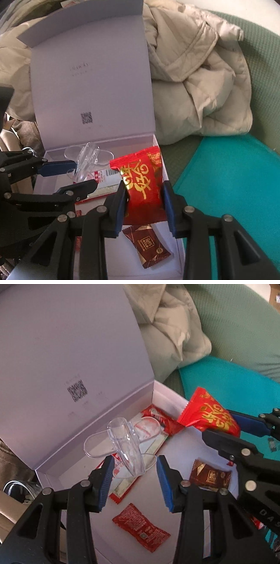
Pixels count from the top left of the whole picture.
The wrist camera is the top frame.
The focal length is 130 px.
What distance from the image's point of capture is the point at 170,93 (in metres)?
0.222

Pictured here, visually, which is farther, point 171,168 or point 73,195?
point 171,168

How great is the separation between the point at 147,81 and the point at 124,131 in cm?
9.1

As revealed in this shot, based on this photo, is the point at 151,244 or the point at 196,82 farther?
the point at 196,82

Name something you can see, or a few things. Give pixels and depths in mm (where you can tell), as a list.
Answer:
- quilted beige jacket [200,86]: 217 mm
- ribbed green sofa [275,97]
- brown candy wrapper [149,245]: 135 mm
- smooth teal cushion [243,183]: 190 mm
- red snack bag [144,185]: 101 mm
- clear holder [86,160]

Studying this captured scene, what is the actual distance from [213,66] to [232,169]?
21.8 centimetres

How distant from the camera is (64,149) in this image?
0.719 ft

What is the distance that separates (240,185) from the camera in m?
0.188

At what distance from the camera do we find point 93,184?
5.58 inches

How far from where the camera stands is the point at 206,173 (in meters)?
0.217

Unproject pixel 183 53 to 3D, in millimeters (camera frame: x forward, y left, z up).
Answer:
(222, -88, 184)

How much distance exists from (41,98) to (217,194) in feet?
1.164

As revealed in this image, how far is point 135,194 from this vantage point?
0.097 m

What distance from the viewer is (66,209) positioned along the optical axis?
8.7 centimetres

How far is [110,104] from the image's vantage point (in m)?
0.202

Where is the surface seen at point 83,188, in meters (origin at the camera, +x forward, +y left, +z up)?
(0.125, 0.061, -0.051)

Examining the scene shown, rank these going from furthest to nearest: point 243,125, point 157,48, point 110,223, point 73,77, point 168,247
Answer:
point 243,125 → point 157,48 → point 73,77 → point 168,247 → point 110,223
